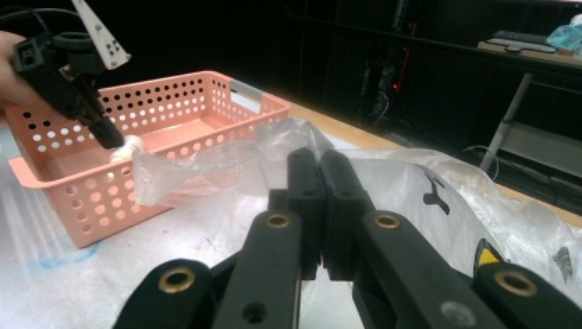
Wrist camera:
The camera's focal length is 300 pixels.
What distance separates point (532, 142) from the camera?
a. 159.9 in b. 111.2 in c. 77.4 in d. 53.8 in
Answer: d.
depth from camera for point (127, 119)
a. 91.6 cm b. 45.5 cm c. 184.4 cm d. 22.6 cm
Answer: b.
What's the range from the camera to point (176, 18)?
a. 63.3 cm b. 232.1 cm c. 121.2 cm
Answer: c.
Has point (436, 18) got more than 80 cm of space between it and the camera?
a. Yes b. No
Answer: a.
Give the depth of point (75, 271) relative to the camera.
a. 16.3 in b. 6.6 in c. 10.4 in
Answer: c.
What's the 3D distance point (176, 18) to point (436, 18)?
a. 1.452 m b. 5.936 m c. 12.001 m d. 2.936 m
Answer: a.
